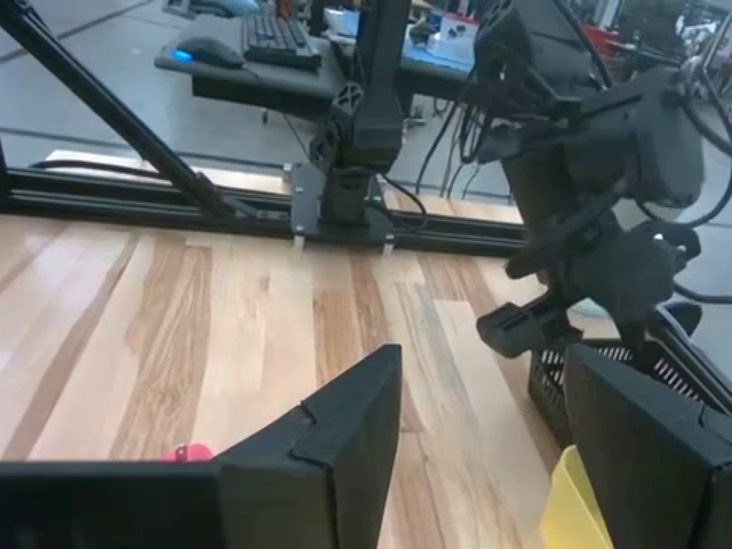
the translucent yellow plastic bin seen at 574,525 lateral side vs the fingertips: right
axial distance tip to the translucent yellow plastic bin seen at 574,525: 13 centimeters
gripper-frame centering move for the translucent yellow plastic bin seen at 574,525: right by 7 centimeters / down by 19 centimeters
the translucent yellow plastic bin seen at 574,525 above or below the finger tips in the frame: below
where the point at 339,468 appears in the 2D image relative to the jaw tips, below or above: below
